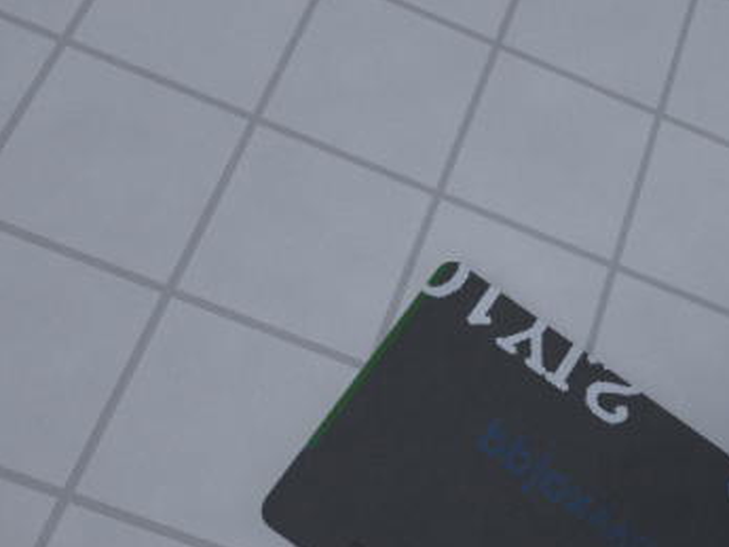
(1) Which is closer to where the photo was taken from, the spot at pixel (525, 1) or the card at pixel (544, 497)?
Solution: The card at pixel (544, 497), I think.
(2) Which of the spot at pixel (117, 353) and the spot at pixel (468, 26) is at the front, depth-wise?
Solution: Pretty sure it's the spot at pixel (117, 353).
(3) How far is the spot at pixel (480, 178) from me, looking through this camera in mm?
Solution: Depth: 170 mm.
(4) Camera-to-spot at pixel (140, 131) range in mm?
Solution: The spot at pixel (140, 131) sits about 165 mm away.
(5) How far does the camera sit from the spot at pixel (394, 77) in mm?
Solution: About 175 mm from the camera.
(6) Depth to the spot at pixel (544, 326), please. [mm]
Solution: Somewhere near 160 mm.
